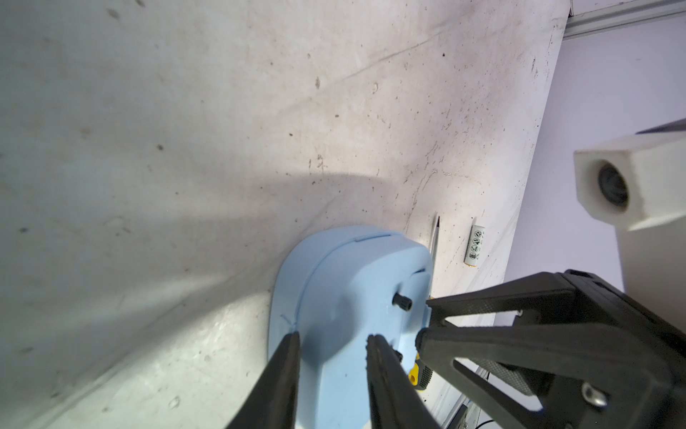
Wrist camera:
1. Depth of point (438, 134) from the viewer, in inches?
Around 7.7in.
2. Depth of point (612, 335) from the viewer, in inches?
Around 3.8in.
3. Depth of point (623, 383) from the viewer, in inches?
Around 3.4in.
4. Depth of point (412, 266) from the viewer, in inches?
Around 4.8in.
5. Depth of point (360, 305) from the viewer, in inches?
Around 3.9in.
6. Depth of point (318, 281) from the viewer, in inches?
Around 3.9in.
